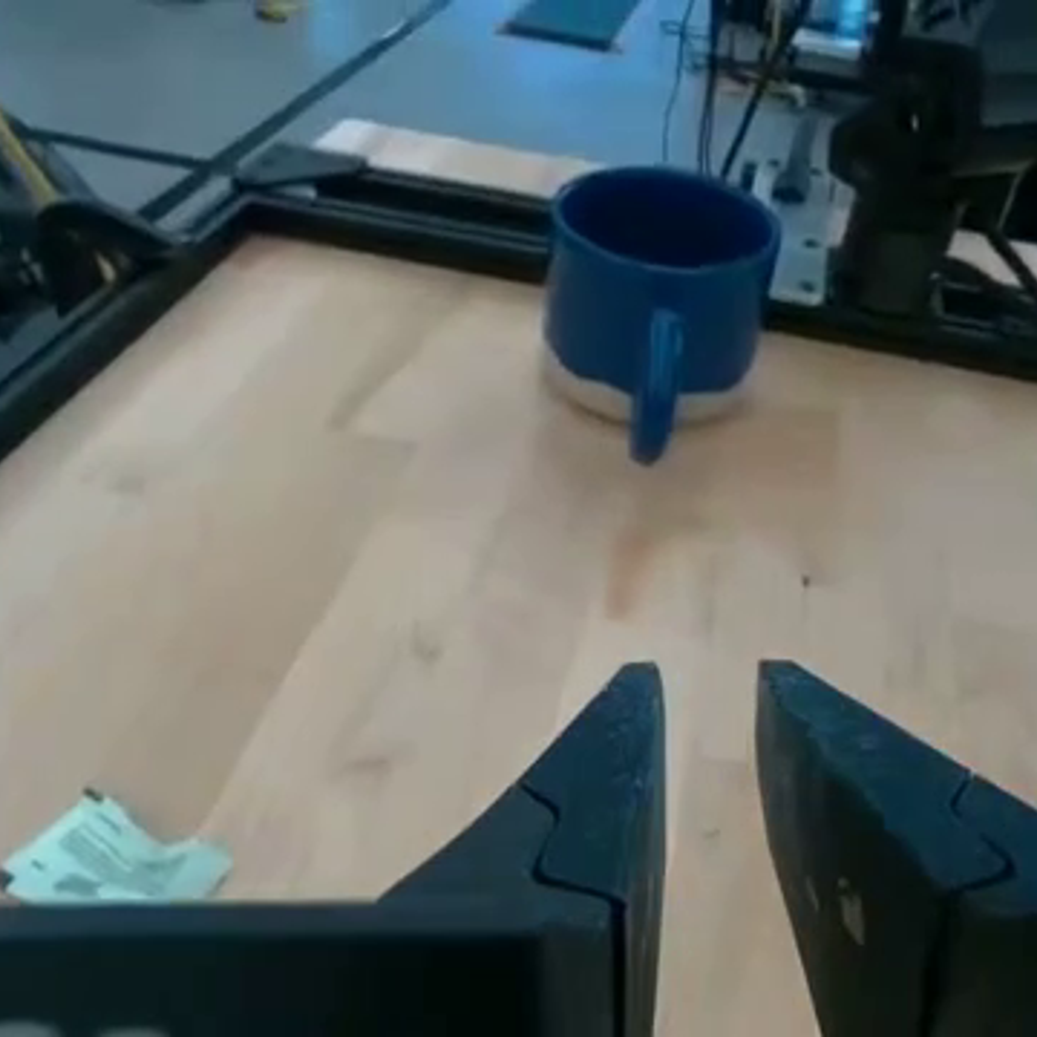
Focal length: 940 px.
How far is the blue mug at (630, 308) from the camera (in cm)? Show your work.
Actual span ~ 9.5 cm
Endpoints: (548, 290), (756, 338)
Apparent span = sqrt((756 - 548)**2 + (338 - 290)**2) = 213 px
Depth = focal length * actual span / apparent span = 940 * 9.5 / 213 = 41.9 cm
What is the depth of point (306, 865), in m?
0.27
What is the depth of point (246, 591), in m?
0.35
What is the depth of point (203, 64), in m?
3.08
